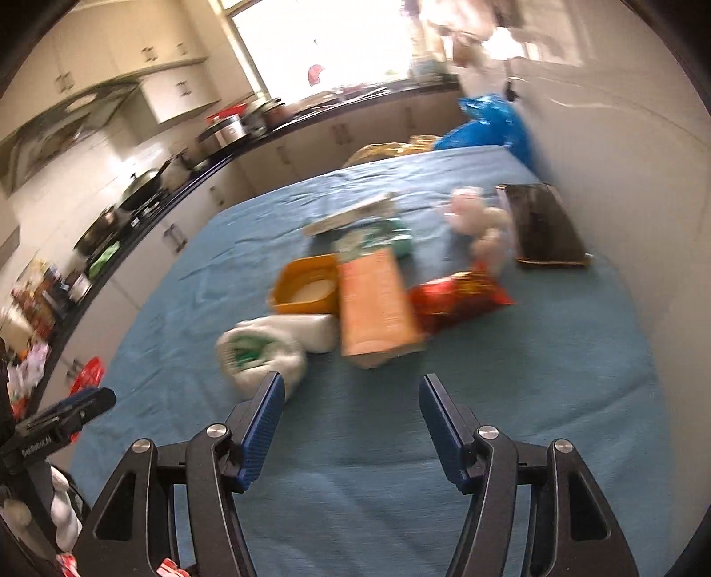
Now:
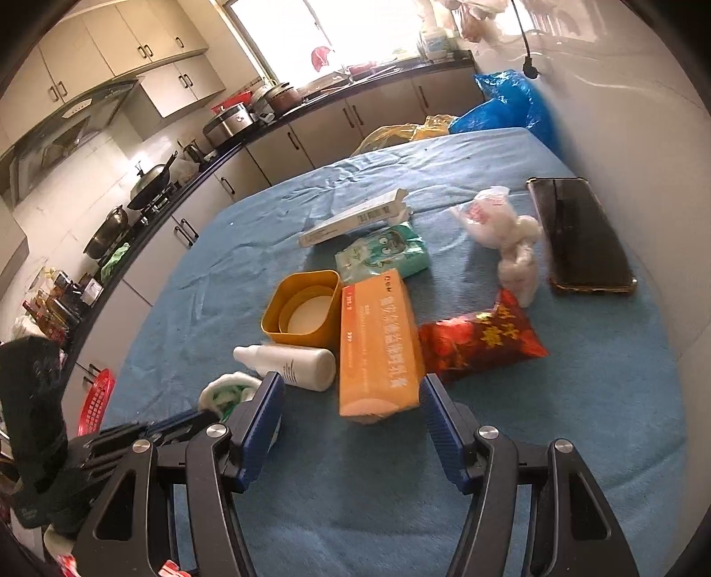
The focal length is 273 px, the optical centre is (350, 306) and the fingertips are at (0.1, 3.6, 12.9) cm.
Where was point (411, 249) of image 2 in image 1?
[400, 236]
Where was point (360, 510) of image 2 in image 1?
[365, 445]
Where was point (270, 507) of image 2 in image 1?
[276, 456]
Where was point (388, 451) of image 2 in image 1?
[388, 391]
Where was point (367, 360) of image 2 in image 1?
[366, 313]
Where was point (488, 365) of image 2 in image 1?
[467, 312]
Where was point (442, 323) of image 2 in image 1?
[428, 283]
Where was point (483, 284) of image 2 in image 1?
[460, 262]
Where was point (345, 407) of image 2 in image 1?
[349, 349]
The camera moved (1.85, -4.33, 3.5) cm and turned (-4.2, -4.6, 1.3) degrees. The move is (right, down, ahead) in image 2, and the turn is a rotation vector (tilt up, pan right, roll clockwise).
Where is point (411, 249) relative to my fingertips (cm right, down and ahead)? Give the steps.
Same point in image 1: (400, 236)
Lens distortion: small
With the camera's turn undone = (400, 236) rotated by (4.2, 4.6, -1.3) degrees = (423, 211)
Disparity in y = 211 − 249 = -38 px
Pixels from centre = 211 − 306 = -95 px
Depth = (focal length × move down − pixels from centre × move ahead) / disparity = (273 × (-4.33) − (-95) × 3.5) / (-38) = (-1182.09 − (-332.5)) / (-38) = -849.59 / (-38) = 22.4 cm
Right of the camera ≈ 5.2 cm
Down from the camera ≈ -4.8 cm
Offset = (right, down, depth) − fingertips = (5.2, -4.8, 22.4) − (0.1, 3.6, 12.9) = (5.1, -8.4, 9.5) cm
Between the fingers? no
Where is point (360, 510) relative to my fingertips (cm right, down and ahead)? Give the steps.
Same point in image 1: (365, 445)
Lens distortion: too large to triangulate
Estimated depth ≈ 12.6 cm
Right of the camera ≈ 0.6 cm
Down from the camera ≈ 11.9 cm
Offset = (right, down, depth) − fingertips = (0.6, 11.9, 12.6) − (0.1, 3.6, 12.9) = (0.5, 8.3, -0.3) cm
Between the fingers? no
